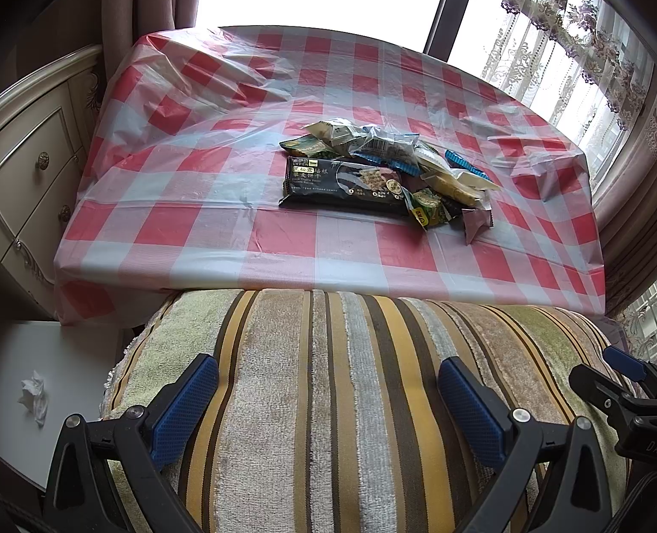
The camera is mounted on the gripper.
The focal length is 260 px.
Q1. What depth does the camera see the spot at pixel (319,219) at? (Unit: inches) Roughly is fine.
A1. It's about 10 in away.

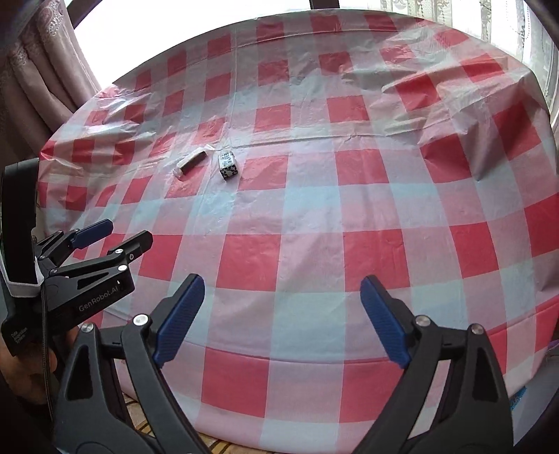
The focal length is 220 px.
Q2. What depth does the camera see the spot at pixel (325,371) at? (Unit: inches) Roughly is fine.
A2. It's about 5 in away.

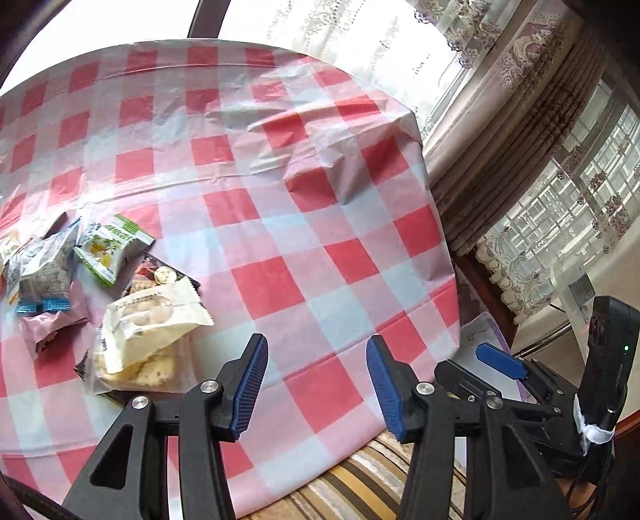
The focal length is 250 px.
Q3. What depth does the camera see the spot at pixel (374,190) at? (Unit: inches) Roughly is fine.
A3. It's about 13 in away.

